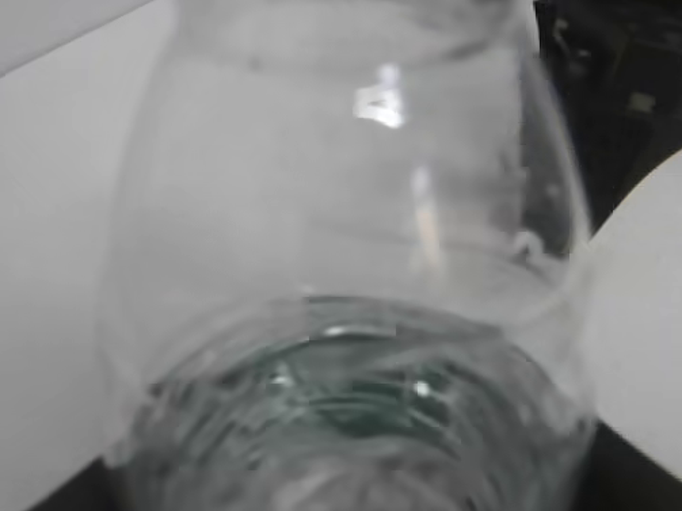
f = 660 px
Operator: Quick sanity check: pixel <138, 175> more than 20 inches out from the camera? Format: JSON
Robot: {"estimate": false}
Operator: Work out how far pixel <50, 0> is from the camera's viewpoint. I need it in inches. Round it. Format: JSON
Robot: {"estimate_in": 18}
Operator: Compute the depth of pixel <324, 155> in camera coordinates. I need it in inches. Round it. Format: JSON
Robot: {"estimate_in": 13}
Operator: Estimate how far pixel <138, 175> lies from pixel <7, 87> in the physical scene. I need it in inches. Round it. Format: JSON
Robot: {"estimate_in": 6}
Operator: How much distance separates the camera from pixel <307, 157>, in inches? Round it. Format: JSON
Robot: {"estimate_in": 13}
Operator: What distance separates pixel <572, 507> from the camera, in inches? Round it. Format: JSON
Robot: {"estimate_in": 4}
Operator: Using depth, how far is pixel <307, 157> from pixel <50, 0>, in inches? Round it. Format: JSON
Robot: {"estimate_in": 10}
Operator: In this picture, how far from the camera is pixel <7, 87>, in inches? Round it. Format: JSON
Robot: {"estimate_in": 17}
